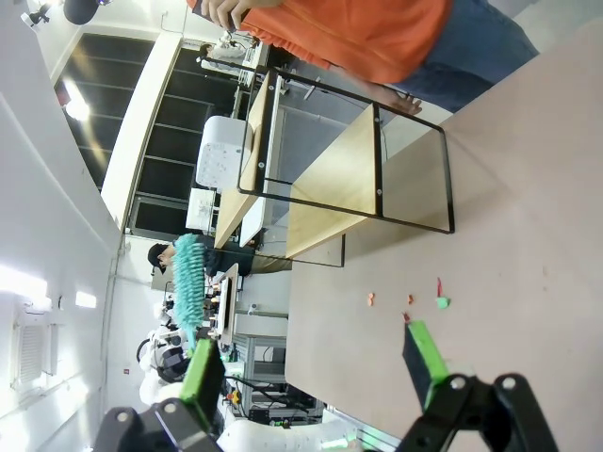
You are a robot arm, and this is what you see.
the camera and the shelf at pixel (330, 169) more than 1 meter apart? No
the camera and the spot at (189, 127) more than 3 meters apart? Yes
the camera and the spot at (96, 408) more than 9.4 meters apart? No
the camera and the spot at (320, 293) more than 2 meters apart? No
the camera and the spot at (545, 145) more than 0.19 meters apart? Yes
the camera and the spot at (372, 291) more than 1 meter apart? No
